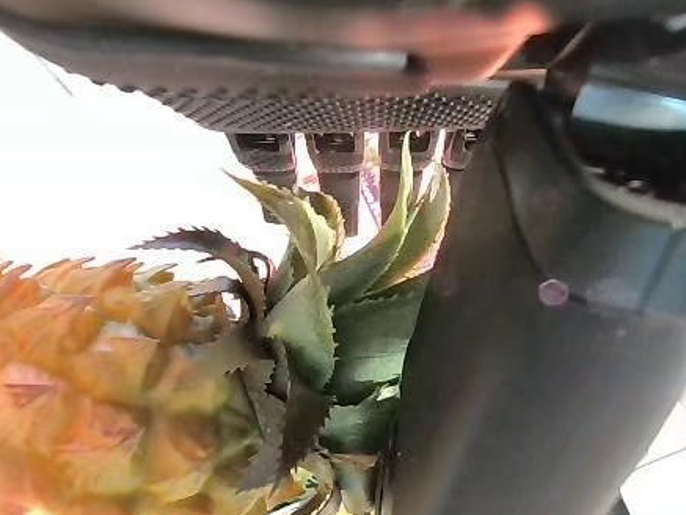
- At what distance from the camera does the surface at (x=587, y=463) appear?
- Roughly 6.0 cm.
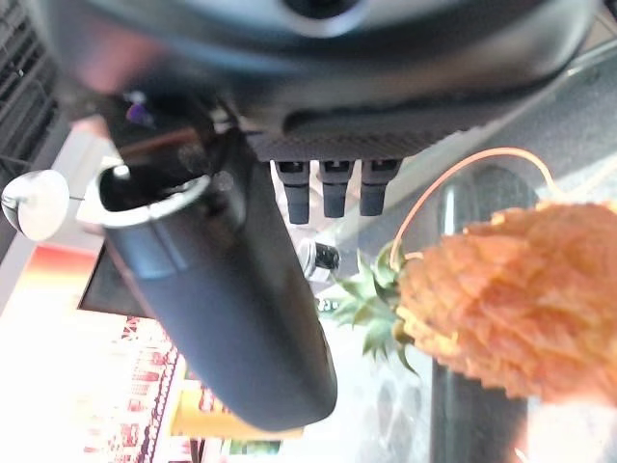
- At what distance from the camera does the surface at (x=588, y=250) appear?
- Roughly 10.8 cm.
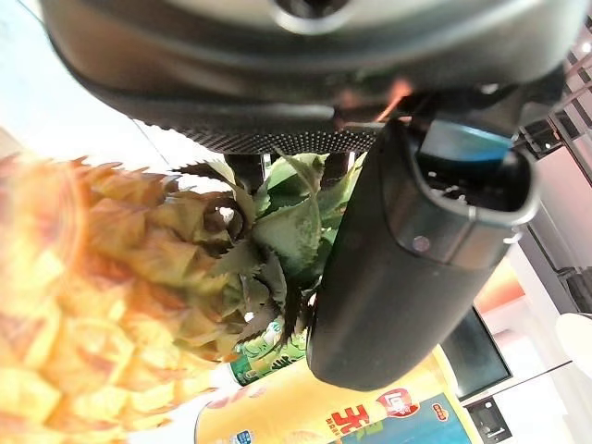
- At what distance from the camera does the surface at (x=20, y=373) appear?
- Roughly 6.3 cm.
